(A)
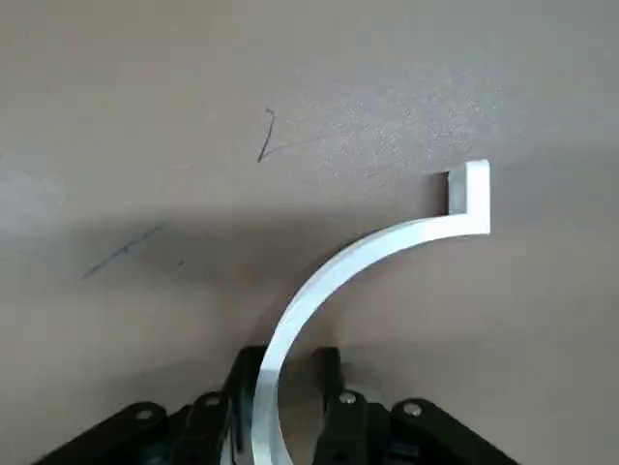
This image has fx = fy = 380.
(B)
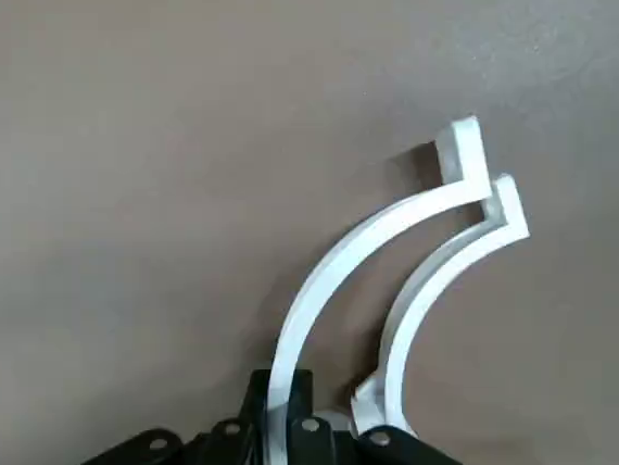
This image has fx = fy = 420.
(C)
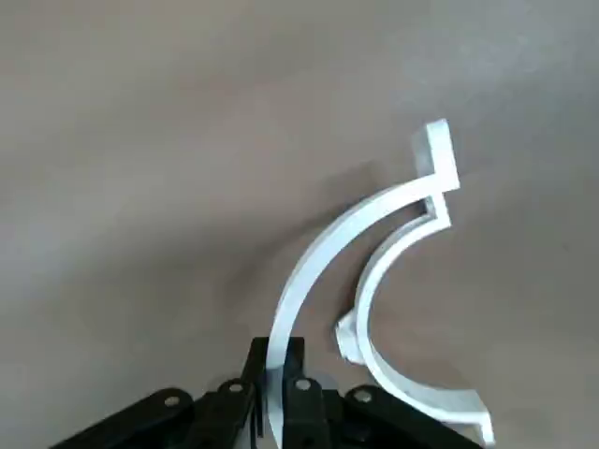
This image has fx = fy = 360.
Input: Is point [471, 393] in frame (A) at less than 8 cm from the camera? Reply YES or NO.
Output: NO.
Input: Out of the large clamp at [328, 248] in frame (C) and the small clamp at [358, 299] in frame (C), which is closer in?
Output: The large clamp.
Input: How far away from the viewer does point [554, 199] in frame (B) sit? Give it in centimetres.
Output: About 15.6 cm.
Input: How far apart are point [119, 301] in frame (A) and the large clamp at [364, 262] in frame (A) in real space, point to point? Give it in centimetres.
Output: About 10.2 cm.
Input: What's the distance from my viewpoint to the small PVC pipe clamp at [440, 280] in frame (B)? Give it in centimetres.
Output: About 15.1 cm.
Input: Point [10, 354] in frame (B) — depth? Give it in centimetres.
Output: About 17.1 cm.
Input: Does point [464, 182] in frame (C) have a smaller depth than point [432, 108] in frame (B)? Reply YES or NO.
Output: NO.
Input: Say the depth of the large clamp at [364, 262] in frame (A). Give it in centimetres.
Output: About 13.5 cm.
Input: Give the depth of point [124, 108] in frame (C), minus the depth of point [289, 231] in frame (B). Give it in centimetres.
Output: 5.5 cm.
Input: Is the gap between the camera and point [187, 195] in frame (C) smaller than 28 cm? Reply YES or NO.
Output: YES.
